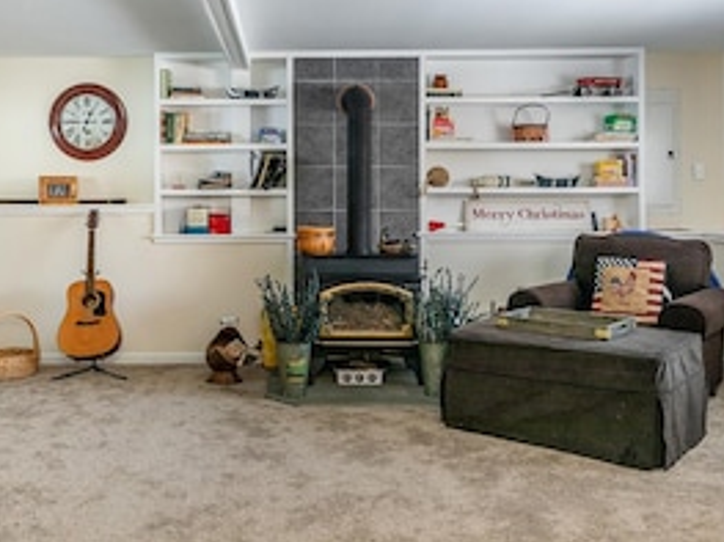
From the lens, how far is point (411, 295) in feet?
15.4

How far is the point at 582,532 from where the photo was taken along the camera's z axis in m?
2.77

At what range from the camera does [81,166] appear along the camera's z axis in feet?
16.8

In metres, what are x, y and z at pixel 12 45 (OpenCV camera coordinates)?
(-2.21, -1.42, 4.60)

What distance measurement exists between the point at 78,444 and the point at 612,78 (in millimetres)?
4039

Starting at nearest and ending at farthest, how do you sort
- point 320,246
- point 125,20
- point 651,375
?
point 651,375 < point 125,20 < point 320,246

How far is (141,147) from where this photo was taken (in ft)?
16.9

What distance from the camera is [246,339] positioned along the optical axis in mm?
5260

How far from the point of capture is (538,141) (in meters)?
5.21

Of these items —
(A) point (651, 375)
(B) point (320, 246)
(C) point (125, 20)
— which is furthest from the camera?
(B) point (320, 246)

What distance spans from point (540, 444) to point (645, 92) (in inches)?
113

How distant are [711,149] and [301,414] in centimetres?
342

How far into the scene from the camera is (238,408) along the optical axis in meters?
4.19

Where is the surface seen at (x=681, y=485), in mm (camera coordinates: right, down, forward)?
(1192, 795, 3215)

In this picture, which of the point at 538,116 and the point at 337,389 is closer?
the point at 337,389

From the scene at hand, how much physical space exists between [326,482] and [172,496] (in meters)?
0.59

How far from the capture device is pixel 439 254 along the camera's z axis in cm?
535

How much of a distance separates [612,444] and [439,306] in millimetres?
1348

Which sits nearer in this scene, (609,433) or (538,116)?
(609,433)

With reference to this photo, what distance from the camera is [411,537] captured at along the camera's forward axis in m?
2.67

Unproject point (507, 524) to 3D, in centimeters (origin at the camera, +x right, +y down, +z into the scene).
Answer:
(47, 84, 281)

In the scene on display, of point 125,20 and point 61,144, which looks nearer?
point 125,20

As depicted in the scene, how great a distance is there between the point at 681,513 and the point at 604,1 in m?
2.42
